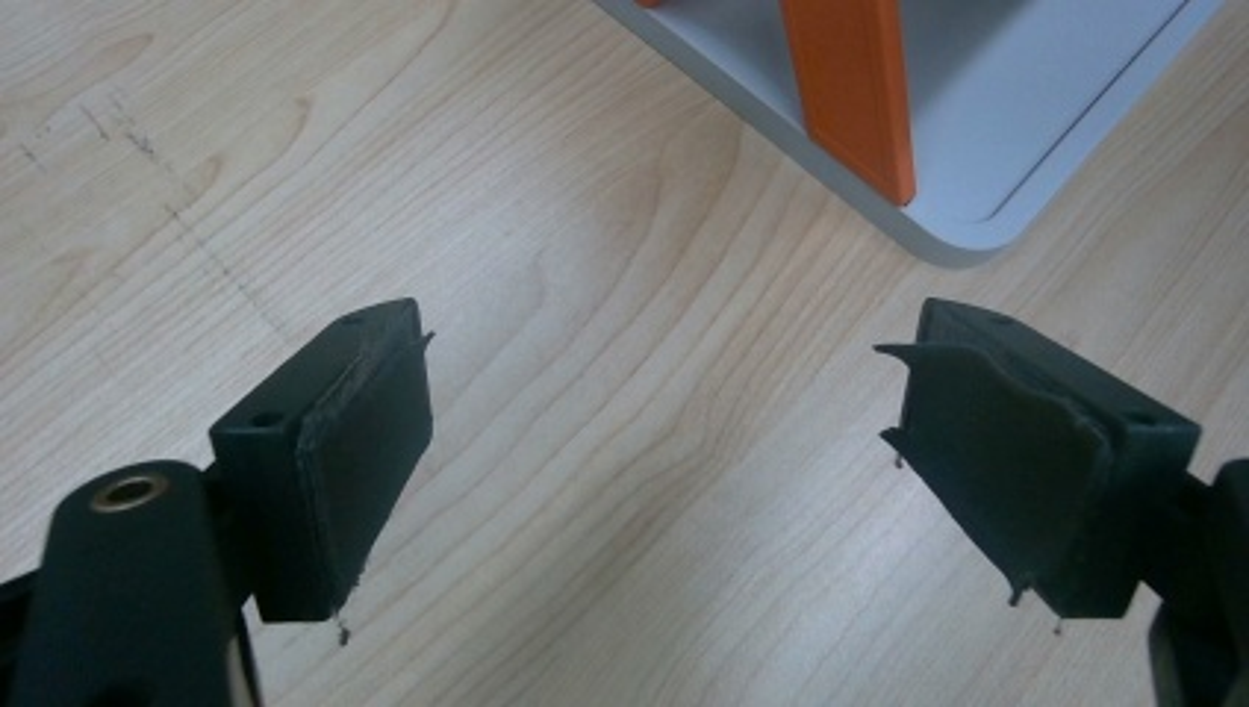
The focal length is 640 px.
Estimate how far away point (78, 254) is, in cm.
19.0
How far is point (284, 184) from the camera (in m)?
0.20
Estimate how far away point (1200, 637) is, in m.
0.06
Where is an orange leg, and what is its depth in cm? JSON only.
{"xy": [852, 81], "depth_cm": 17.5}
